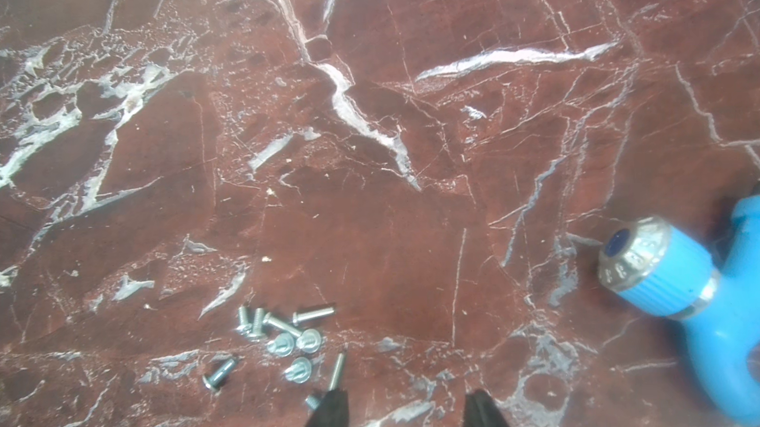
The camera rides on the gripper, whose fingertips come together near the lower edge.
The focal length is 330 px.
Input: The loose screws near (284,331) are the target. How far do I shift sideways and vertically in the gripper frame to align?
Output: 6.8 cm to the left / 4.4 cm down
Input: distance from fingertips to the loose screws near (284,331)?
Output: Around 10.9 cm
